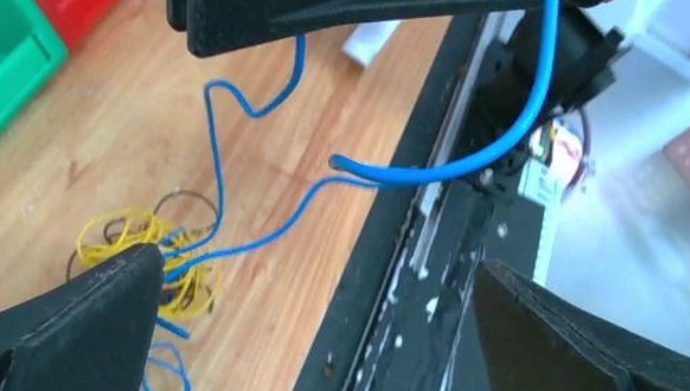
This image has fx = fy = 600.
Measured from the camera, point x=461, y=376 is 45.7 centimeters away.
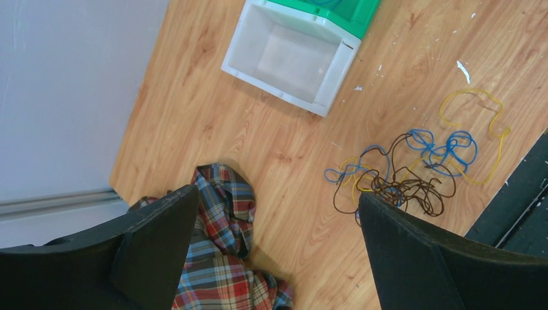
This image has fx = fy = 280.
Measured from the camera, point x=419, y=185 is 38.8 centimeters away.
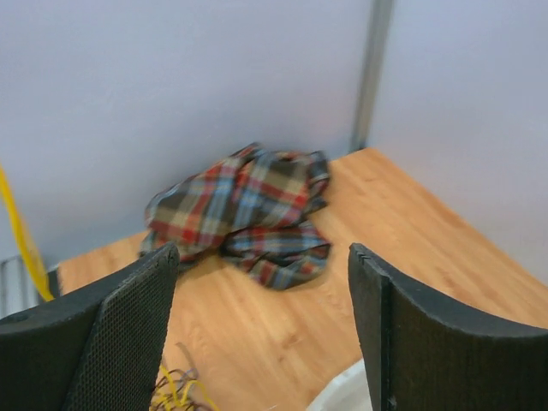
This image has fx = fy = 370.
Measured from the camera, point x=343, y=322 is 56.3 centimeters away.
